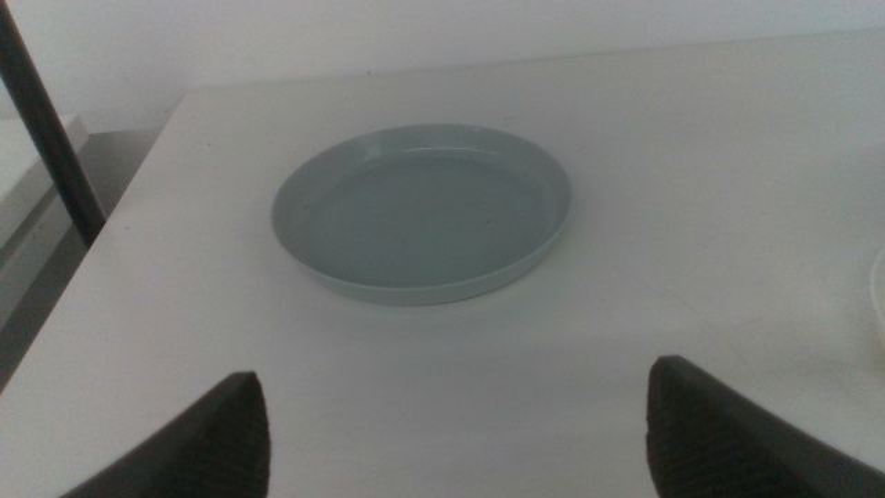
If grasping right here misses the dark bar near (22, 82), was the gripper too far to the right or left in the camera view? Right.
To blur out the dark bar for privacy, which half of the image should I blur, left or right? Left.
